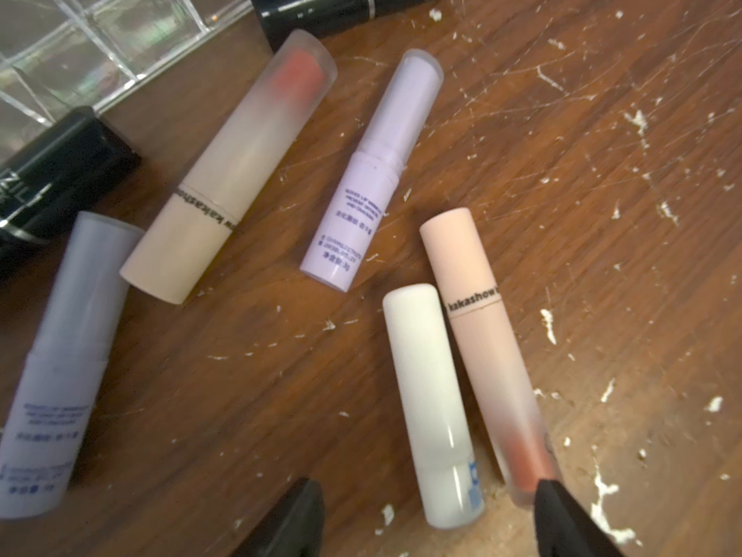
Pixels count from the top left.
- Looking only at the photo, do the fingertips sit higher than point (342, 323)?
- no
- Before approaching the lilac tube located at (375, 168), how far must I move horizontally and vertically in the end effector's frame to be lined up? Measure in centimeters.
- left by 1.6 cm; up by 6.6 cm
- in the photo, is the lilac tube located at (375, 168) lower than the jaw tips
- no
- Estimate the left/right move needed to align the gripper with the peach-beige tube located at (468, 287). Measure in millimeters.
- right by 14 mm
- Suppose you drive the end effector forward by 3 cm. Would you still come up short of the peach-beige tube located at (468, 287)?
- yes
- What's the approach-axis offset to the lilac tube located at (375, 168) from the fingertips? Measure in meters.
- 0.059 m
